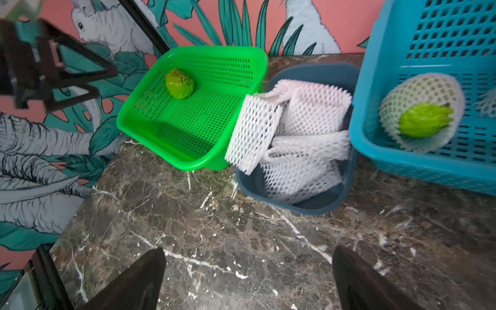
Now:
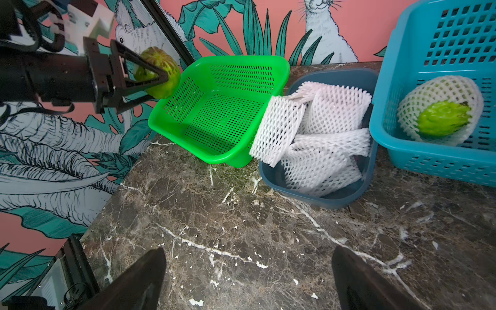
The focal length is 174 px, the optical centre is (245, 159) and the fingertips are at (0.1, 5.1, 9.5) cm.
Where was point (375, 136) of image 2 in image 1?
[354, 143]
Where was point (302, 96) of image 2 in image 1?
[279, 95]
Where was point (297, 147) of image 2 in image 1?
[274, 153]
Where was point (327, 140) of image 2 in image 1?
[306, 144]
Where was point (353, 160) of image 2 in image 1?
[333, 164]
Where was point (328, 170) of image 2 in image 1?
[307, 176]
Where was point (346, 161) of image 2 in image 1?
[326, 166]
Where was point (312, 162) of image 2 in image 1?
[291, 168]
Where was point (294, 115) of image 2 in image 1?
[269, 117]
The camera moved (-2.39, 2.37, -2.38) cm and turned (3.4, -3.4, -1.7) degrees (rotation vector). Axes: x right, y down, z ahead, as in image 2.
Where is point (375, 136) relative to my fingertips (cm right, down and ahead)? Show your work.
Same point in image 1: (354, 143)
Lens distortion: small
Corrected for the turn = (354, 143) rotated by (-3.4, 3.4, 1.7) degrees = (369, 156)
Shift in y = 156 - 136 = 20 px
Pixels from centre = 156 - 159 = -3 px
Depth = (focal length × move down - pixels from centre × move ahead) / shift = (174 × 2.37 - (-3) × (-2.38)) / 20 = (412.38 - 7.14) / 20 = 405.24 / 20 = 20.3 cm
Right of the camera ≈ 15.2 cm
Down from the camera ≈ -2.5 cm
Offset = (right, down, depth) - fingertips = (15.2, -2.5, 20.3) - (0.1, 5.1, 9.5) = (15.1, -7.6, 10.8) cm
Is that point where the fingertips would close? no
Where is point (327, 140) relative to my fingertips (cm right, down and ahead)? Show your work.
Same point in image 1: (306, 144)
Lens distortion: small
Corrected for the turn = (306, 144) rotated by (-3.4, 3.4, 1.7) degrees = (318, 156)
Shift in y = 156 - 140 = 16 px
Pixels from centre = 156 - 159 = -3 px
Depth = (focal length × move down - pixels from centre × move ahead) / shift = (174 × 2.37 - (-3) × (-2.38)) / 16 = (412.38 - 7.14) / 16 = 405.24 / 16 = 25.3 cm
Right of the camera ≈ 12.0 cm
Down from the camera ≈ -2.6 cm
Offset = (right, down, depth) - fingertips = (12.0, -2.6, 25.3) - (0.1, 5.1, 9.5) = (11.9, -7.7, 15.8) cm
Is that point where the fingertips would close? no
